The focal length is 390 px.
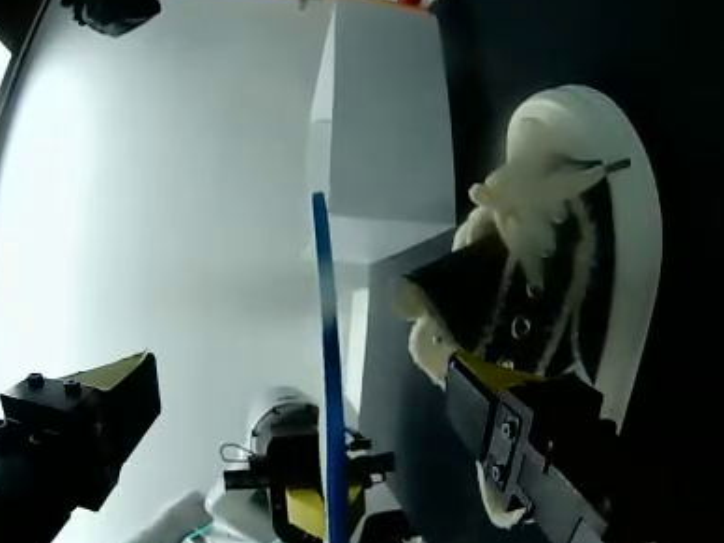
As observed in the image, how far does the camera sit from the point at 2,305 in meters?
1.267

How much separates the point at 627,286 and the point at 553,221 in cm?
5.1

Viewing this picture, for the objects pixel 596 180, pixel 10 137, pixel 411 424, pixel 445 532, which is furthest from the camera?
pixel 10 137

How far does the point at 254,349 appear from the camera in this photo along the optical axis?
1528 millimetres

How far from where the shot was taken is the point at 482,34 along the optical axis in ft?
1.105

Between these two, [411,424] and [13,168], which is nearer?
[411,424]

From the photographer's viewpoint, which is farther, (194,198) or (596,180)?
(194,198)

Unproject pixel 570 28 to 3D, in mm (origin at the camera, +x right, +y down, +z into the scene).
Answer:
(155, -161, 211)

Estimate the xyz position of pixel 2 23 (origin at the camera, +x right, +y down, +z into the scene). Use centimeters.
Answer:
(-193.1, -131.3, 112.9)

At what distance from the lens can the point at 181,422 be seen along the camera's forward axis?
4.701ft

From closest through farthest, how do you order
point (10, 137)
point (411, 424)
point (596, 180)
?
1. point (596, 180)
2. point (411, 424)
3. point (10, 137)

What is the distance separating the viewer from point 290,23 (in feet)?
5.437

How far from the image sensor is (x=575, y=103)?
0.172 metres

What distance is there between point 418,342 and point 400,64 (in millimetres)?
340

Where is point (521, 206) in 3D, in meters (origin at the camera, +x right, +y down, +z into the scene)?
(0.075, -0.028, 0.171)

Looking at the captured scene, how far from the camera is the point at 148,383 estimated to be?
100 millimetres

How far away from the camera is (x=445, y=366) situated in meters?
0.222

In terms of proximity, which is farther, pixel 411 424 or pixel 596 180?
pixel 411 424

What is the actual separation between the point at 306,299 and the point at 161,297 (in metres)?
0.598

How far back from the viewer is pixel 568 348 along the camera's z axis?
0.538 ft

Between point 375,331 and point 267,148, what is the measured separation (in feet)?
3.810

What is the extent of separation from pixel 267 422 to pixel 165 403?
4.335ft

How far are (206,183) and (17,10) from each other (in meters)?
1.733
